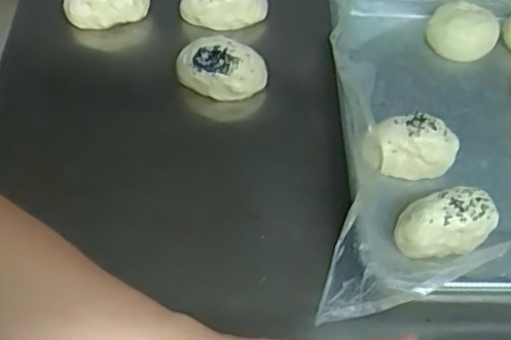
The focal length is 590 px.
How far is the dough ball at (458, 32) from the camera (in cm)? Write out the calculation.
Endpoints: (425, 32), (500, 32)
Real size ≈ 8.6 cm
Size in the image = 500 - 425 = 75 px
Depth = focal length · real size / size in the image = 590 · 8.6 / 75 = 67.7 cm
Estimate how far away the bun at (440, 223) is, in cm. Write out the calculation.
Endpoints: (393, 238), (498, 212)
Real size ≈ 9.7 cm
Size in the image = √((498 - 393)² + (238 - 212)²) = 108 px
Depth = focal length · real size / size in the image = 590 · 9.7 / 108 = 53.0 cm
